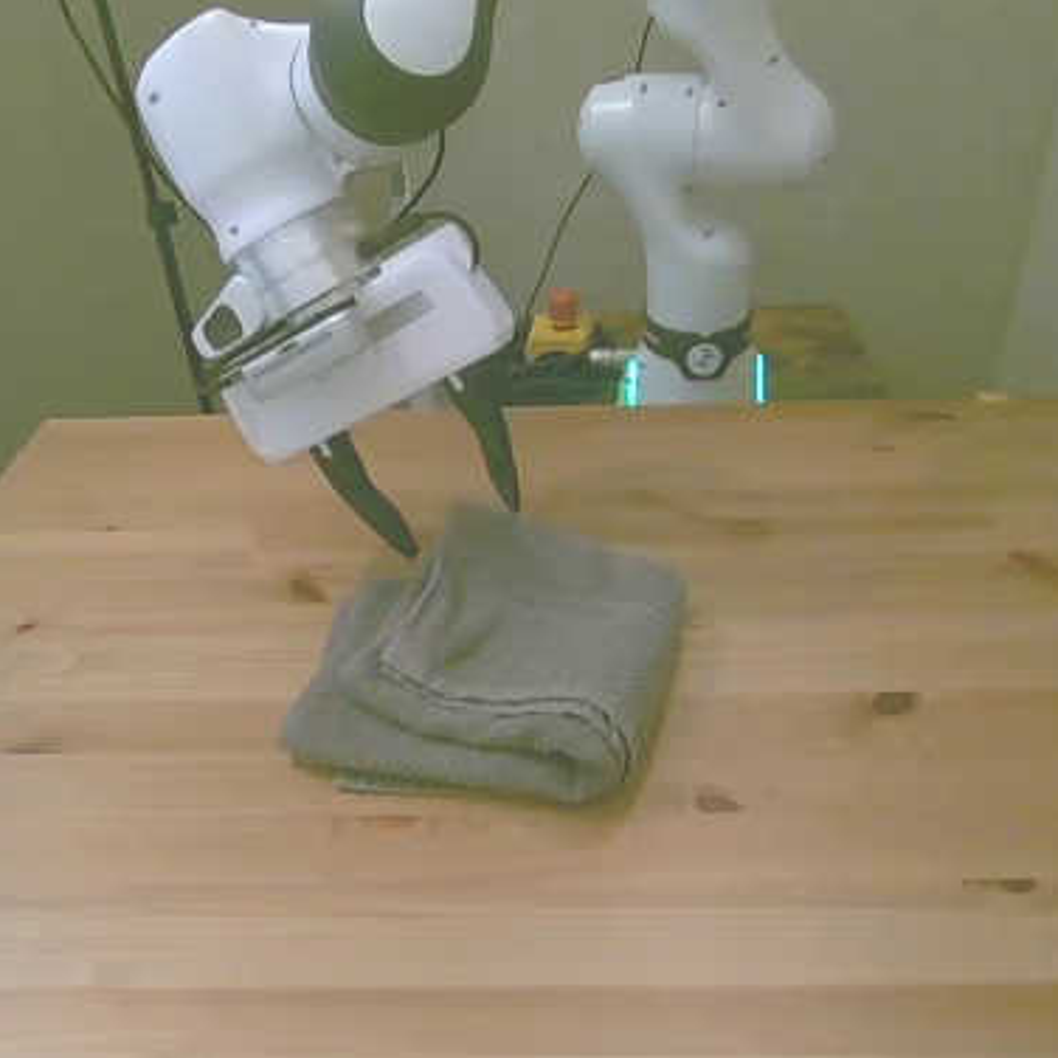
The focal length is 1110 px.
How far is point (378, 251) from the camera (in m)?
0.68
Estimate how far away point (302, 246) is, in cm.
65.8
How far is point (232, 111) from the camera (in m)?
0.64
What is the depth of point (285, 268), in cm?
65.9
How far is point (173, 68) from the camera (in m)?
0.63
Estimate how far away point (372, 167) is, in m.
0.70
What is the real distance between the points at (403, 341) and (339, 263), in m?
0.06
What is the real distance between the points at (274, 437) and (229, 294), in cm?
10.2
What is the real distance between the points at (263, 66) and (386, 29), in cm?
11.1
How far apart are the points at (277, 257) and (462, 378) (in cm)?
13.2
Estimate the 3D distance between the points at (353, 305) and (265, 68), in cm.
14.7
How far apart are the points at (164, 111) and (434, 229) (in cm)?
16.7
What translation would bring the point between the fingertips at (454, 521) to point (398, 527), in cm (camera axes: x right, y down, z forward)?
-3.9, 0.4, 1.2
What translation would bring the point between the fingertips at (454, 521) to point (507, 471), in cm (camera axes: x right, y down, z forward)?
3.6, -3.4, -2.0
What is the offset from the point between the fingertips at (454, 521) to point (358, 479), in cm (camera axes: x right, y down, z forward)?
-6.3, -2.8, -0.6
